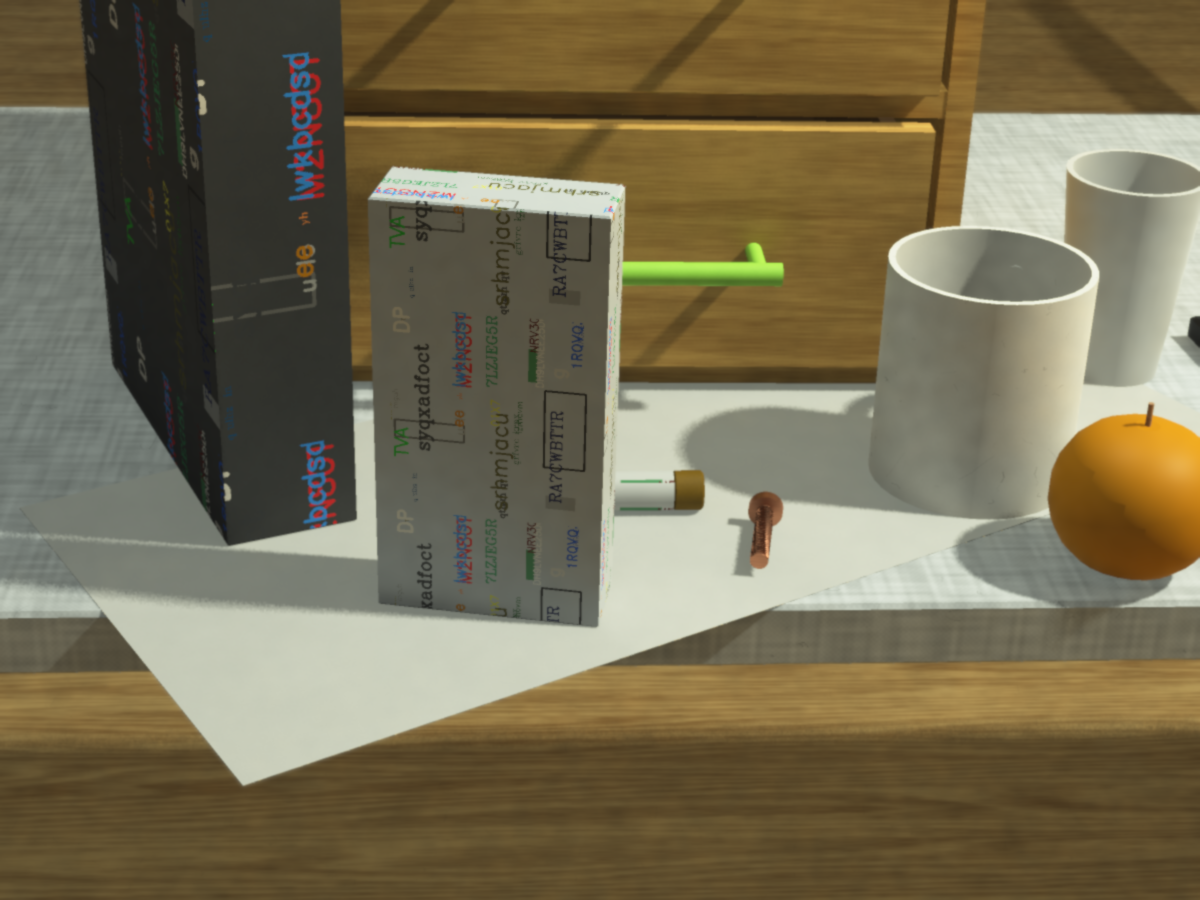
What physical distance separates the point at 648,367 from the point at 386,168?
167mm

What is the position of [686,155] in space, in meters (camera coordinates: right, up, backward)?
(0.041, 0.138, -0.958)

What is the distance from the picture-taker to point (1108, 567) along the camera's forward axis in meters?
0.85

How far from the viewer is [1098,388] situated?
40.66 inches

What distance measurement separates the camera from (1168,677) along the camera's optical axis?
7.326ft

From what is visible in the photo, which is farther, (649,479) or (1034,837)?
(1034,837)

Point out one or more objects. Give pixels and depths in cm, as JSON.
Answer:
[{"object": "cup", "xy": [1131, 252], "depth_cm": 99.4}, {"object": "bolt", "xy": [764, 521], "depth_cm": 87.8}]

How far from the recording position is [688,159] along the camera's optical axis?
3.146 ft

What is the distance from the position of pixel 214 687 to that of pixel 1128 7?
434.7 cm

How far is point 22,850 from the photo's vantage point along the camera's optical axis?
6.292 ft

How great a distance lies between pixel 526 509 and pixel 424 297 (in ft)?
0.31

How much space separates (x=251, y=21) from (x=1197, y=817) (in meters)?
1.52

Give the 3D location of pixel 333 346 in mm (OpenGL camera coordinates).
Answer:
(-111, 43, -849)

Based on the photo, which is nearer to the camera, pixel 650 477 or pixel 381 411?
pixel 381 411

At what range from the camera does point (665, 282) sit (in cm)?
94.9

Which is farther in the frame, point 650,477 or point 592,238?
point 650,477

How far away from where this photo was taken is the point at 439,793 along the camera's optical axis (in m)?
2.01

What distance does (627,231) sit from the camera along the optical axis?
97.4 cm
